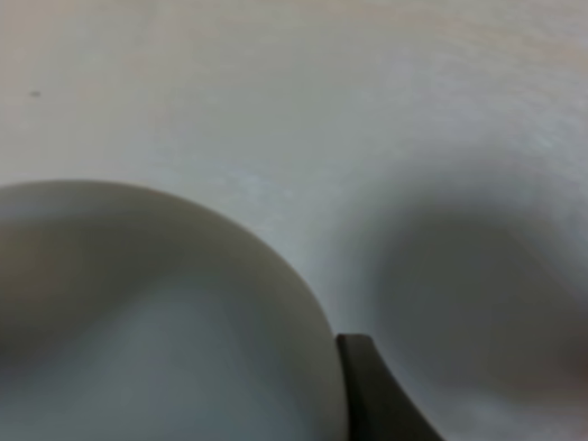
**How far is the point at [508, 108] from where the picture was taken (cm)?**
20.6

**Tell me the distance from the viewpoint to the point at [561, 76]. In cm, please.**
20.2

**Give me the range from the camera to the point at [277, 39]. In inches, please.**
8.2

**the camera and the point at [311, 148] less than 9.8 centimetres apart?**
no

